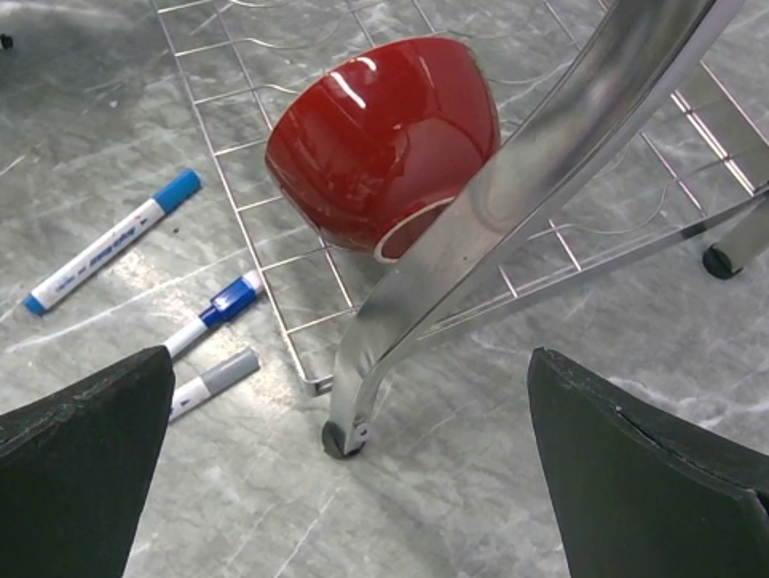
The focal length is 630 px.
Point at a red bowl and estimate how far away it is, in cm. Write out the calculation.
Location: (377, 146)
Edge pixels: (307, 218), (471, 53)
Apparent span = sqrt((471 - 307)^2 + (218 - 53)^2) = 233 px
True span: about 10.3 cm
Distance from the camera = focal length * true span / apparent span = 630 * 10.3 / 233 = 27.8 cm
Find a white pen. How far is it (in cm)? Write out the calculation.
Location: (43, 297)
Edge pixels: (29, 309), (195, 176)
Apparent span = sqrt((195 - 29)^2 + (309 - 176)^2) = 213 px
True span: about 12.1 cm
Distance from the camera = focal length * true span / apparent span = 630 * 12.1 / 213 = 35.8 cm
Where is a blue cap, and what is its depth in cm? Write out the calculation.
Location: (185, 186)
Edge pixels: (160, 205), (197, 177)
Apparent span = sqrt((197 - 160)^2 + (205 - 177)^2) = 46 px
True span: about 2.8 cm
Distance from the camera = focal length * true span / apparent span = 630 * 2.8 / 46 = 38.3 cm
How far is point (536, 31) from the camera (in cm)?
46.5
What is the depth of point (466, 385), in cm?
34.9
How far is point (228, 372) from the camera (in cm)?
33.6
